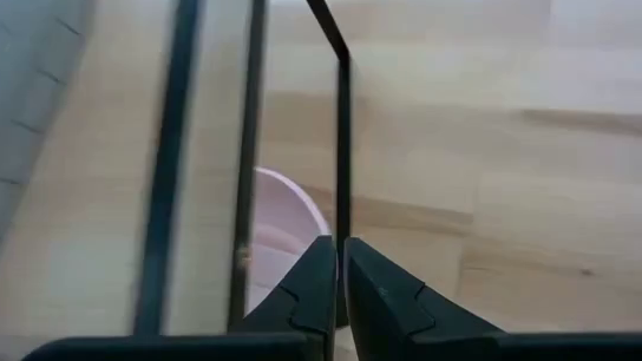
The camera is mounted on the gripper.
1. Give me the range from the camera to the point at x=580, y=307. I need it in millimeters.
218 mm
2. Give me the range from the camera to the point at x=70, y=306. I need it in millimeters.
324 mm
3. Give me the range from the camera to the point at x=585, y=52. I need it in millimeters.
253 mm
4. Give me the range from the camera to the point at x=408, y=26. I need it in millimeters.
296 mm
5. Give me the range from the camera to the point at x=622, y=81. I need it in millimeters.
242 mm
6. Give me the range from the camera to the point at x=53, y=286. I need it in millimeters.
335 mm
